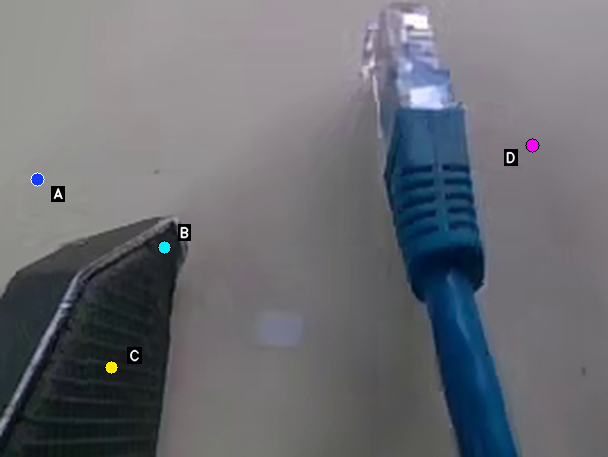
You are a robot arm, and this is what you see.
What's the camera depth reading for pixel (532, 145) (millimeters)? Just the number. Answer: 114
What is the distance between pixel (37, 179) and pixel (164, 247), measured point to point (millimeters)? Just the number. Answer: 36
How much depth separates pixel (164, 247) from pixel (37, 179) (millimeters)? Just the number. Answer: 28
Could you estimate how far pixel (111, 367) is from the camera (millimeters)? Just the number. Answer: 79
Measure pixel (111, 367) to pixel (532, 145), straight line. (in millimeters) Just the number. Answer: 62
